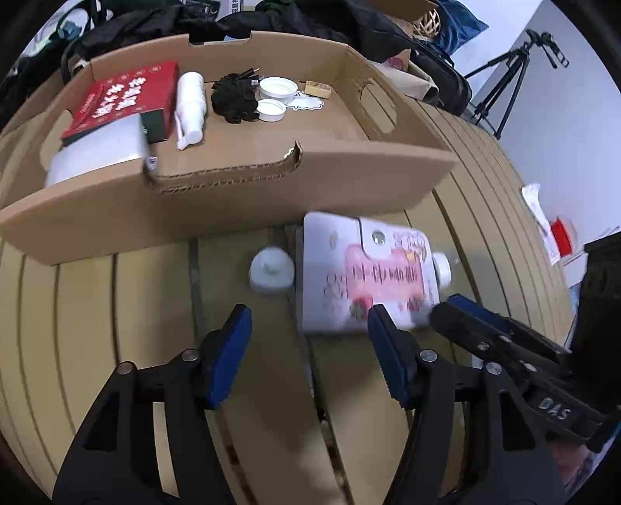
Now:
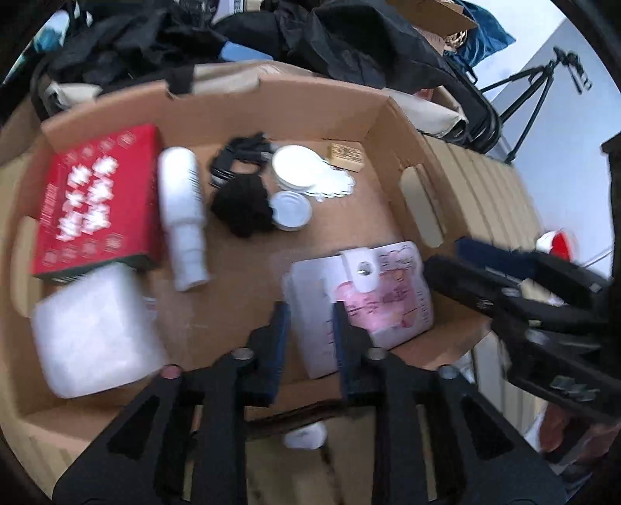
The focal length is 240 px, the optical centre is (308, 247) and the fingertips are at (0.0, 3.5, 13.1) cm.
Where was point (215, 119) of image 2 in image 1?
[219, 62]
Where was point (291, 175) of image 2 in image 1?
[272, 89]
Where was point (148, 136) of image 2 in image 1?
[171, 67]
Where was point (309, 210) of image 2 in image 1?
[286, 110]
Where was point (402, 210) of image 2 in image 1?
[363, 117]
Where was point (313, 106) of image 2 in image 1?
[290, 52]
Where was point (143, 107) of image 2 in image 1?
[169, 49]
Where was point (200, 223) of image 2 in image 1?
[203, 107]
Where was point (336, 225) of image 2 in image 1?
[307, 122]
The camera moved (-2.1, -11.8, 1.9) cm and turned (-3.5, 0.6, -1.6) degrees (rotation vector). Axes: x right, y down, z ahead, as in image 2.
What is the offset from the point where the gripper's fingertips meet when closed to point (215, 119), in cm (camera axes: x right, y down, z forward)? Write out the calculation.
In image 1: (219, 62)
Lens distortion: too large to triangulate
Depth by eye ≈ 15.3 cm
Right of the camera ≈ -7.1 cm
Down from the camera ≈ -9.7 cm
From the fingertips = (right, down, depth) - fingertips = (-7.1, -9.7, 15.3) - (0.0, 3.5, 13.1) = (-7.1, -13.2, 2.2) cm
Would closing now pinch that exact spot? no
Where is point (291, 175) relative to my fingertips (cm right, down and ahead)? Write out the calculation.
In image 1: (272, 89)
Lens distortion: too large to triangulate
Depth by eye ≈ 17.3 cm
Right of the camera = (x - centre x) · depth / focal length = (291 - 308) · 17.3 / 240 = -1.2 cm
Down from the camera = (y - centre y) · depth / focal length = (175 - 247) · 17.3 / 240 = -5.2 cm
From the fingertips = (right, down, depth) - fingertips = (-1.2, -5.2, 17.3) - (0.0, 3.5, 13.1) = (-1.2, -8.7, 4.2) cm
Would closing now pinch that exact spot? no
